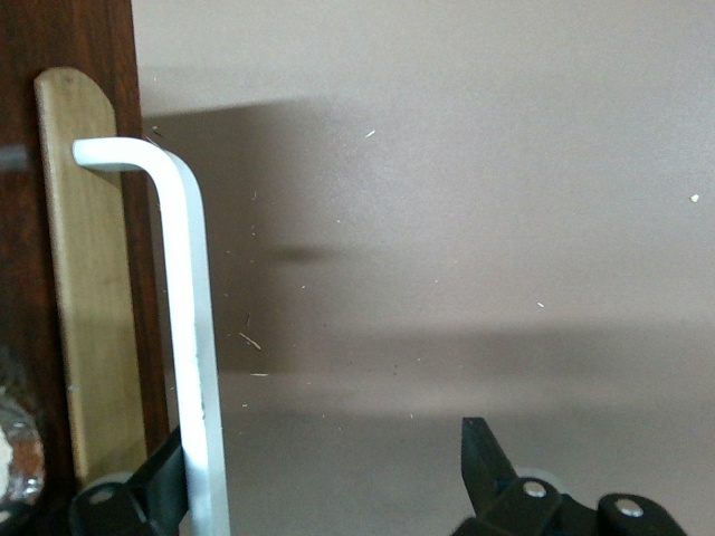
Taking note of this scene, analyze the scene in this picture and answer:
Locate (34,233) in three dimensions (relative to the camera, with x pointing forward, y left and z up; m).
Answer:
(0.117, 0.089, 0.011)

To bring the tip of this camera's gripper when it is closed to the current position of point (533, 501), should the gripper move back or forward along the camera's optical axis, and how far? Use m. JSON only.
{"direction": "back", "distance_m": 0.065}

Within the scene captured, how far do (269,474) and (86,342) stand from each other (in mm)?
200

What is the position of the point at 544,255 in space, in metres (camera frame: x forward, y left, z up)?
(0.257, -0.109, 0.011)

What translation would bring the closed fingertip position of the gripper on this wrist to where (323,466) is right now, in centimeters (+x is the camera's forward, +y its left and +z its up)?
(11.8, 1.4, -6.4)

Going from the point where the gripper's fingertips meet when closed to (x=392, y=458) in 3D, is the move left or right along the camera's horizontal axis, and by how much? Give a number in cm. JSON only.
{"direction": "right", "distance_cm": 3.1}

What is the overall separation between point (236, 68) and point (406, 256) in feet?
0.519

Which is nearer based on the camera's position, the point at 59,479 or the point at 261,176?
the point at 59,479

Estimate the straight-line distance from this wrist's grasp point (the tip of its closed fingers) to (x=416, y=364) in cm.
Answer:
11.5

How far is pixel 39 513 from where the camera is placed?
0.354 feet

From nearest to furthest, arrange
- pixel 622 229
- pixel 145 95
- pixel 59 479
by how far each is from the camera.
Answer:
pixel 59 479, pixel 622 229, pixel 145 95

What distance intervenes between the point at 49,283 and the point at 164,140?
0.186 metres

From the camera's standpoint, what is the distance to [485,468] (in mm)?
118

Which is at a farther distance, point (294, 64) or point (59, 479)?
point (294, 64)

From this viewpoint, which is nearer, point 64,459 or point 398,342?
point 64,459

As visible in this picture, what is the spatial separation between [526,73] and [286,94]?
0.144m

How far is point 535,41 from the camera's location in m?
0.249

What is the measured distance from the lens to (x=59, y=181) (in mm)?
121

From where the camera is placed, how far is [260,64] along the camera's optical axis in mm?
268

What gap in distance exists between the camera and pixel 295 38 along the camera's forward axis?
0.866 feet

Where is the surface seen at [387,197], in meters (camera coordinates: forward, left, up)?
(0.265, -0.016, 0.046)

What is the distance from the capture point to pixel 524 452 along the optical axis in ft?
0.876

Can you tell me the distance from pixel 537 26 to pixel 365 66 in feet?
0.333

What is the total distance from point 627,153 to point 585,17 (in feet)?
0.266

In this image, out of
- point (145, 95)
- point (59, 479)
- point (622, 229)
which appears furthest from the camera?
point (145, 95)

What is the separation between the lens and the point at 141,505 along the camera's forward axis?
0.110m

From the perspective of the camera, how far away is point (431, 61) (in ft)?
0.840
